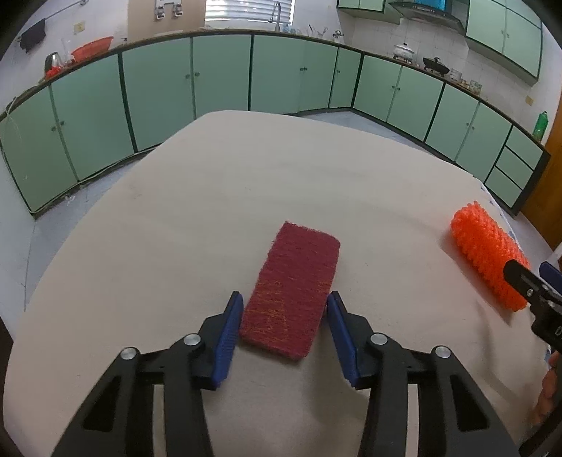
how far is point column 185, row 244 from point column 399, row 172 in real life
25.4 centimeters
what depth is point column 346, row 360 at
7.2 centimeters
Of point column 255, row 394 and point column 177, row 179, which has the smaller depth?
Point column 255, row 394
what is distance of point column 351, row 202 to the camera
19.6 centimeters
Given point column 248, row 73 and point column 399, row 172, return the one farther from the camera.
Point column 248, row 73
What's the distance to point column 185, row 244 from the camera position?
14.8 centimeters
